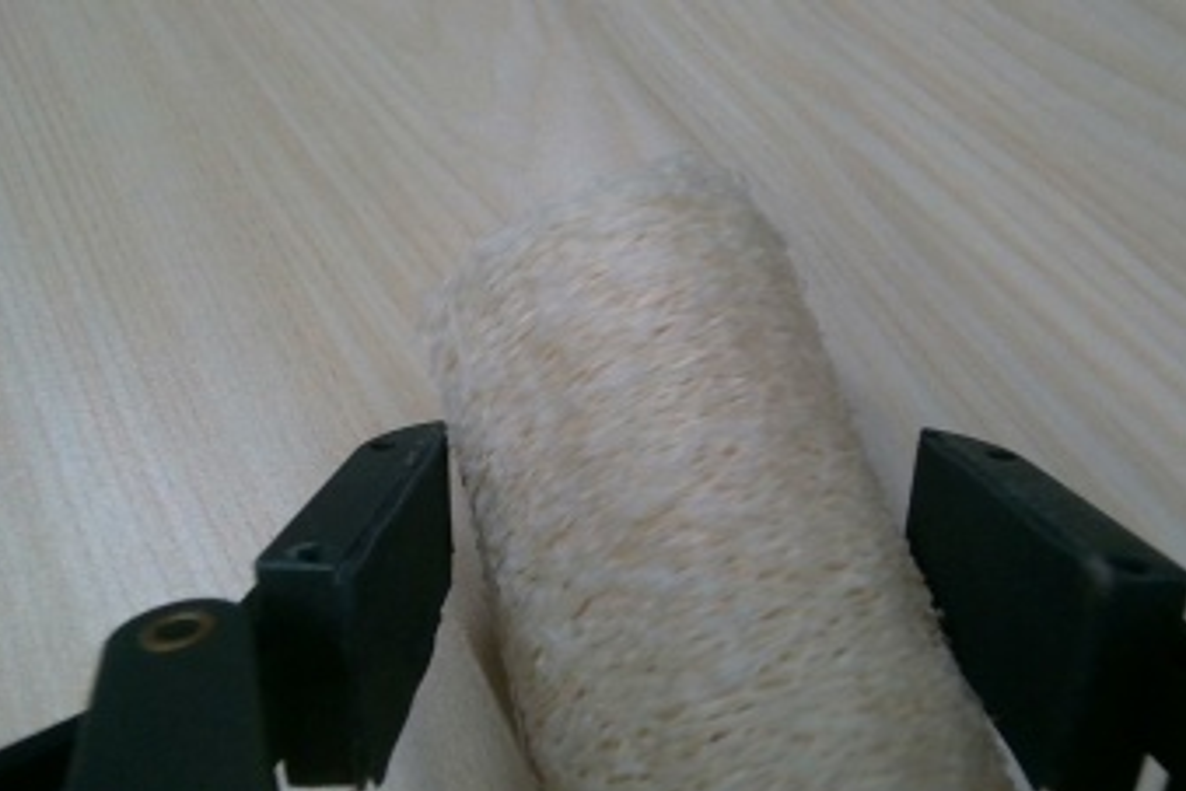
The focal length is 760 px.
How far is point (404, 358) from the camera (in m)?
0.133
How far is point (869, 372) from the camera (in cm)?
13.3
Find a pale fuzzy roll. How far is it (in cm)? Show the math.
Pixel: (746, 708)
Endpoints: (501, 642), (871, 484)
Apparent span = √((871 - 501)² + (642 - 484)²) = 402 px
Actual span ≈ 4.2 cm
Distance from the camera = focal length · actual span / apparent span = 760 · 4.2 / 402 = 7.9 cm
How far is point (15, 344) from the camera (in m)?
0.134
